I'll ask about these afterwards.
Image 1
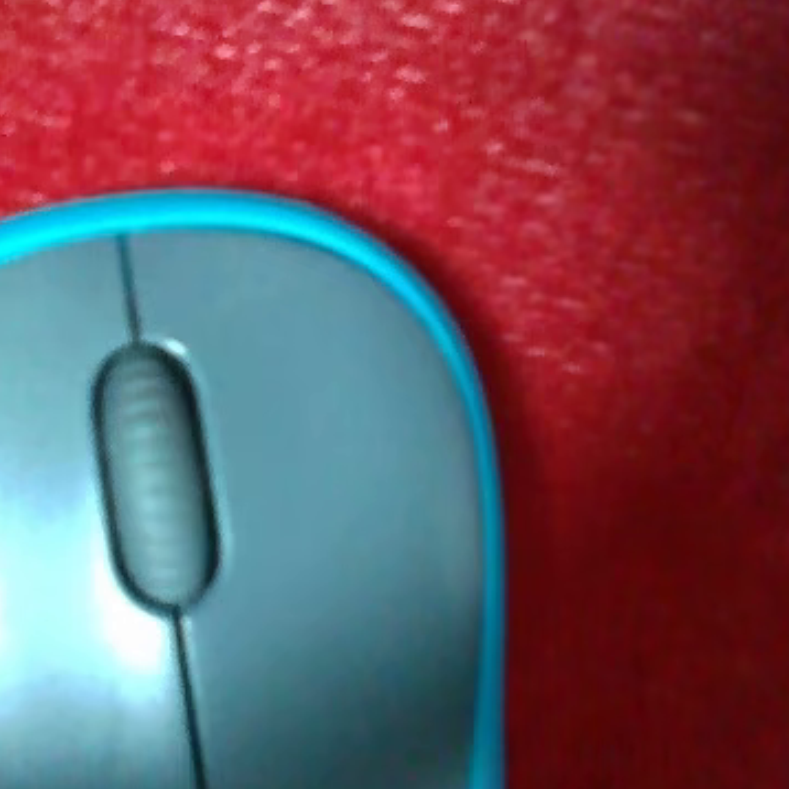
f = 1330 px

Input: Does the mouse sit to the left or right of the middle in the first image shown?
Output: Left
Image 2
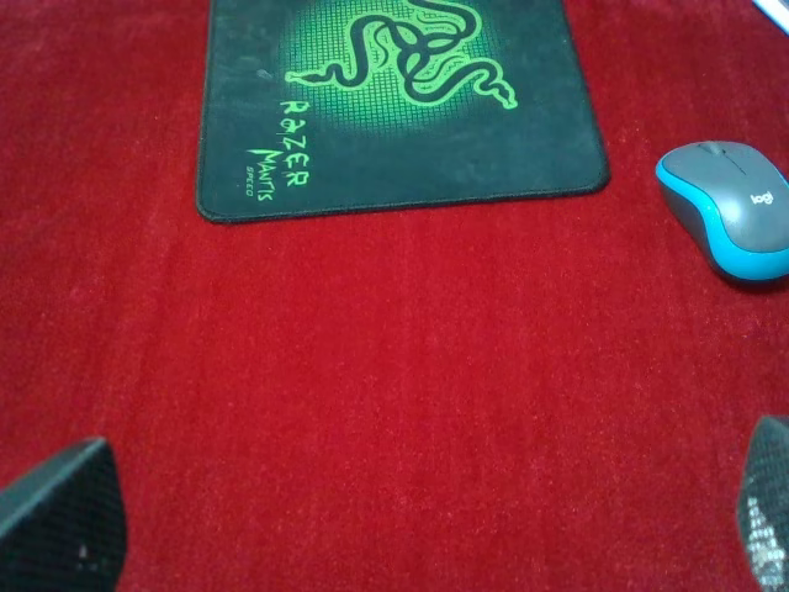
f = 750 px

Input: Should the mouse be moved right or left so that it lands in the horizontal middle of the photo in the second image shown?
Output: Left
